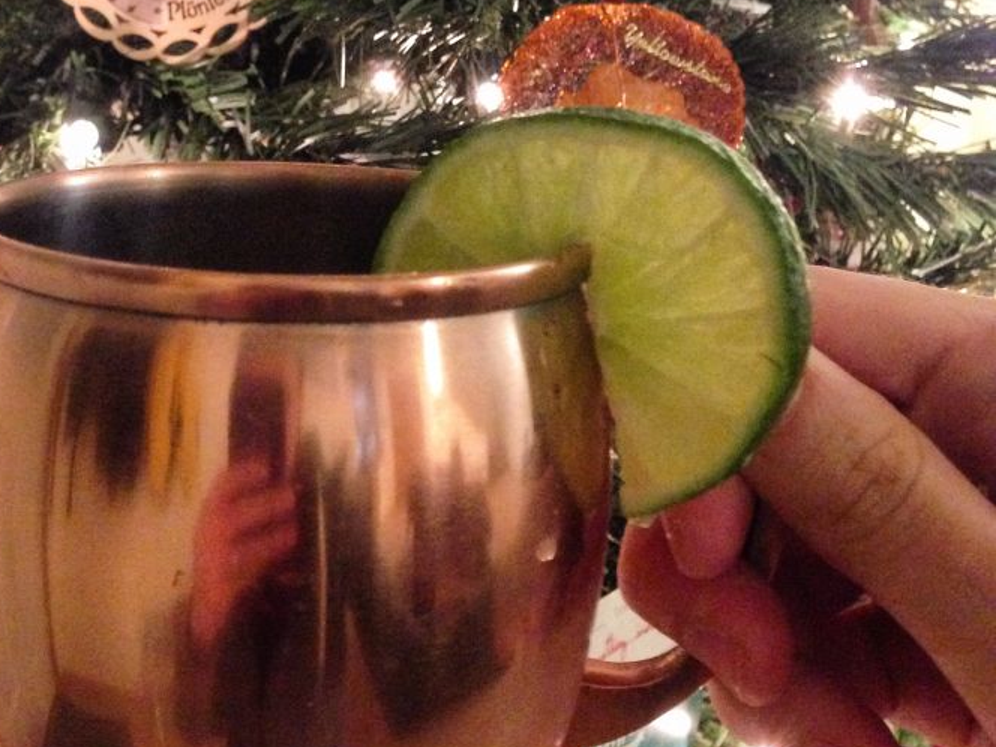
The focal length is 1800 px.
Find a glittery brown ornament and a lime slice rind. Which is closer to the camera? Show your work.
Glittery brown ornament: pixel (629, 65), depth ≈ 40.7 cm
Lime slice rind: pixel (644, 279), depth ≈ 24.4 cm
Comparison: 24.4 < 40.7
Closer to the camera: lime slice rind
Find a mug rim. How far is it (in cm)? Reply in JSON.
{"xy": [245, 287], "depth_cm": 21.6}
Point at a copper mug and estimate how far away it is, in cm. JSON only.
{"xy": [264, 548], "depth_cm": 22.1}
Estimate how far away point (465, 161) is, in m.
0.255
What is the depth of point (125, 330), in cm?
22.2
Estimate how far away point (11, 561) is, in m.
0.233
